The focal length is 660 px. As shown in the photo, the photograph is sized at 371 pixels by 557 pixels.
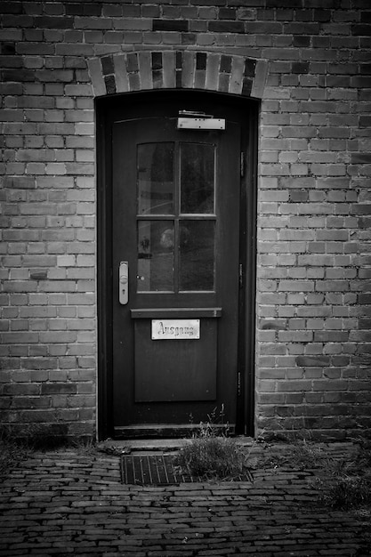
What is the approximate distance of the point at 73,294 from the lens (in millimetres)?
5137

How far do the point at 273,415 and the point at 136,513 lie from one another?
157 cm

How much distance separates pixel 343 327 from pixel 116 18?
2.97 meters

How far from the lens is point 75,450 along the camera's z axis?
5.16 metres

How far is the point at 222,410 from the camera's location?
548 cm

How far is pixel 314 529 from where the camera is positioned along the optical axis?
4047 mm

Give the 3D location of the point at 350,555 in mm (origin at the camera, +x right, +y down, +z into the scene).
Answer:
(932, 1570, 3766)

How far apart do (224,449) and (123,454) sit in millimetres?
831

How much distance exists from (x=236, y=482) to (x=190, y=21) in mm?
3413

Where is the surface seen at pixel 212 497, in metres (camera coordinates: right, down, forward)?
(0.18, 1.48, 4.47)

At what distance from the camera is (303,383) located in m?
5.35

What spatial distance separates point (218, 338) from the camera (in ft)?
17.9

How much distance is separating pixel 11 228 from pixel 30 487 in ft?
6.25

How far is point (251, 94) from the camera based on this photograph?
511cm

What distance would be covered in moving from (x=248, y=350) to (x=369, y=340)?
98 cm

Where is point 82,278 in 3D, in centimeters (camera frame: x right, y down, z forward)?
(-80, 0, 513)

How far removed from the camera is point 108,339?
5383mm

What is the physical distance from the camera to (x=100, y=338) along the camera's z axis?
17.5 ft
